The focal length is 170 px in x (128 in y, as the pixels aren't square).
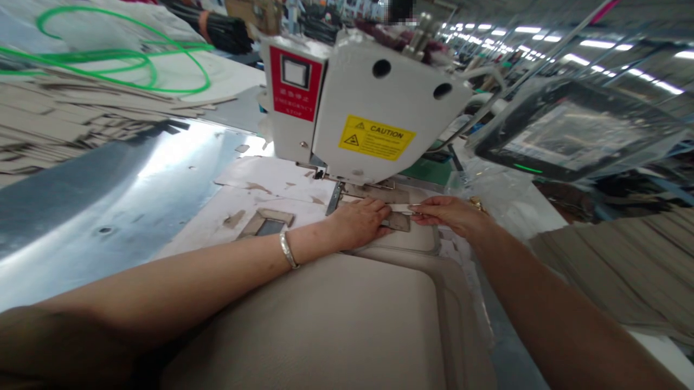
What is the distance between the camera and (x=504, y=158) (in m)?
0.290

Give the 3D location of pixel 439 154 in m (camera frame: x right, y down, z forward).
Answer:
(0.255, -0.163, 0.496)

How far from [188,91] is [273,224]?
558 mm

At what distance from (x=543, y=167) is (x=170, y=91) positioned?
0.842m

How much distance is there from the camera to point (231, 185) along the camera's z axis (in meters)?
0.289

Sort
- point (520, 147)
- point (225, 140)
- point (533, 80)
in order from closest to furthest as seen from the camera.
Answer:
point (533, 80), point (520, 147), point (225, 140)

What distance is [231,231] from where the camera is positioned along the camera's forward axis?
0.792 ft

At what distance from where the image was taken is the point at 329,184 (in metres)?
0.350

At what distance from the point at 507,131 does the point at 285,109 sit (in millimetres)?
302

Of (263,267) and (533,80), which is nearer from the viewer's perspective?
(263,267)

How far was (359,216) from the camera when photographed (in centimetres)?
25.2

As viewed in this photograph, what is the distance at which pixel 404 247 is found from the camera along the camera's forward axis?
0.299m

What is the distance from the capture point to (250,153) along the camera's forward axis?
34.8 cm

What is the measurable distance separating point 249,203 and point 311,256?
16.2cm

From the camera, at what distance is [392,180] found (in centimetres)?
39.3

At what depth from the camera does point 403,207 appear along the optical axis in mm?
339

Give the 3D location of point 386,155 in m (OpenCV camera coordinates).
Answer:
(0.037, -0.056, 0.176)

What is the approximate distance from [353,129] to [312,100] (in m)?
0.044

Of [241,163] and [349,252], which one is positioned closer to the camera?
[349,252]

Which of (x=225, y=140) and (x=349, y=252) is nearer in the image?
(x=349, y=252)

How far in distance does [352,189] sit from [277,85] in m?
0.243

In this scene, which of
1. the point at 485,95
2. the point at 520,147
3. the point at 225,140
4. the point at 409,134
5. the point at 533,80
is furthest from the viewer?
the point at 485,95

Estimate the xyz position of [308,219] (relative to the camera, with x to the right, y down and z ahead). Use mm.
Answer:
(-69, 49, 281)
